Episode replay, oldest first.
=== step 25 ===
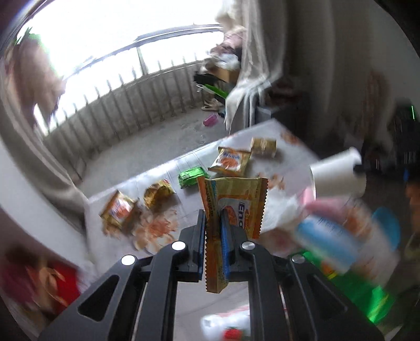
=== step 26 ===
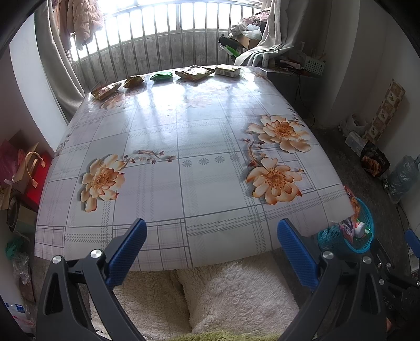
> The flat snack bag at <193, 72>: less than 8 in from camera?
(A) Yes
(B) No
(B) No
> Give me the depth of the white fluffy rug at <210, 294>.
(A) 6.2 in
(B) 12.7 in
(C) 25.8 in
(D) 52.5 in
(A) 6.2 in
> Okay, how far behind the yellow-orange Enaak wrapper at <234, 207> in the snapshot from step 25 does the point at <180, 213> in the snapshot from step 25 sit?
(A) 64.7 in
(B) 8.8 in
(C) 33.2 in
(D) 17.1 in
(B) 8.8 in
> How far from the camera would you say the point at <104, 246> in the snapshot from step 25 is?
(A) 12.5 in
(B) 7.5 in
(A) 12.5 in
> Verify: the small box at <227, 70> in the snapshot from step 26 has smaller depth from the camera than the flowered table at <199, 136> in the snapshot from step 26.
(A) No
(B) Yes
(A) No
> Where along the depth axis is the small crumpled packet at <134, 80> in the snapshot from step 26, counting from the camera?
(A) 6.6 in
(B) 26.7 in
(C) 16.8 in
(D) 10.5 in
(C) 16.8 in
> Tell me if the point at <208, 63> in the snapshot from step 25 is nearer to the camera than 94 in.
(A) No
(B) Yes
(B) Yes
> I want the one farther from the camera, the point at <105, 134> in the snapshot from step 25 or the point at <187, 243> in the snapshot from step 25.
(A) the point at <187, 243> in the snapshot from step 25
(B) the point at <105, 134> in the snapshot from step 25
(B) the point at <105, 134> in the snapshot from step 25
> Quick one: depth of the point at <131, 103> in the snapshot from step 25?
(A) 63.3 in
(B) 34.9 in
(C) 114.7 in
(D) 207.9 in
(A) 63.3 in
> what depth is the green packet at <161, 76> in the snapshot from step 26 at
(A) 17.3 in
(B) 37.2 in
(A) 17.3 in
